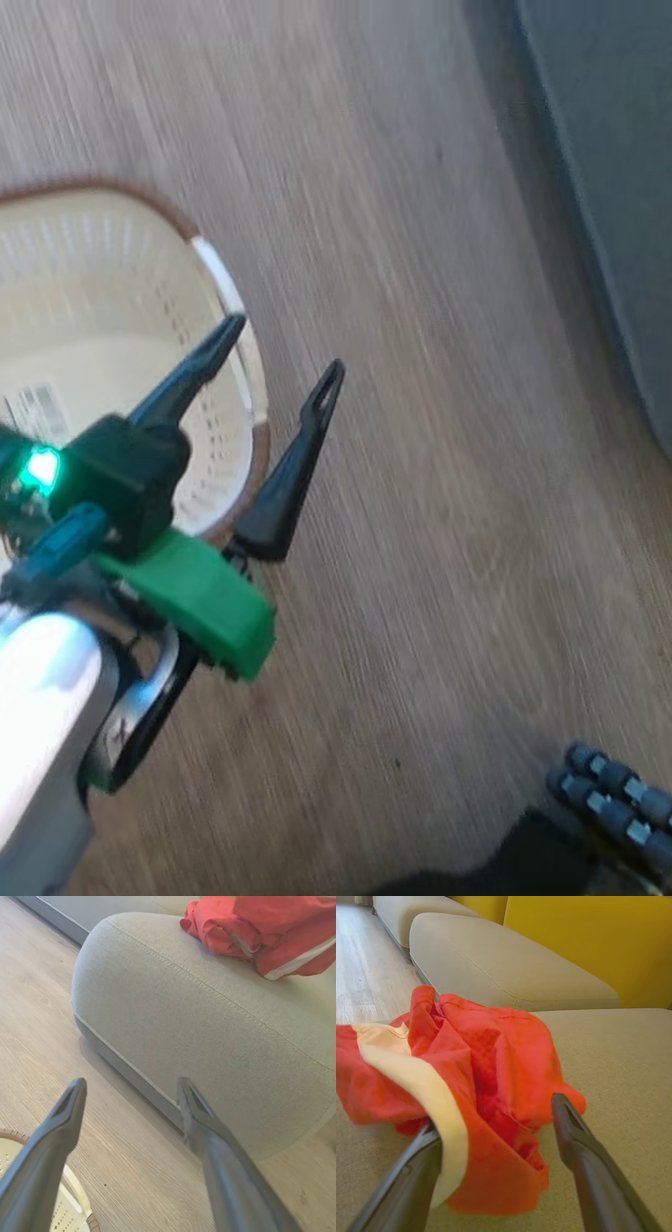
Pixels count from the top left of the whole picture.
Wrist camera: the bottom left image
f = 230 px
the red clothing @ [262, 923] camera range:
0.345 meters.
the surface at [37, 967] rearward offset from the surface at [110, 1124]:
0.297 meters.
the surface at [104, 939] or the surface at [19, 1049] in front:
The surface at [104, 939].
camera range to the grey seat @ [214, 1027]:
0.374 meters.
